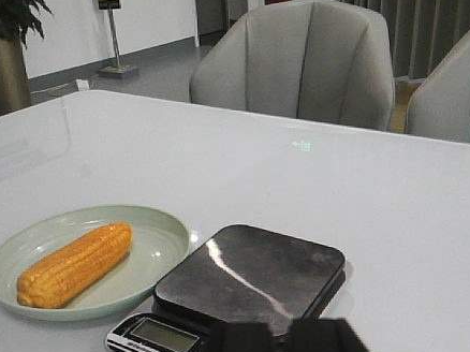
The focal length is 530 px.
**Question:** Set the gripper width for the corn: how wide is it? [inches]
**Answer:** My estimate is 1.7 inches.

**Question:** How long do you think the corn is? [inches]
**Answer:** Estimated 5.2 inches.

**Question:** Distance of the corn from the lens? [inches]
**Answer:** Looks like 19.1 inches.

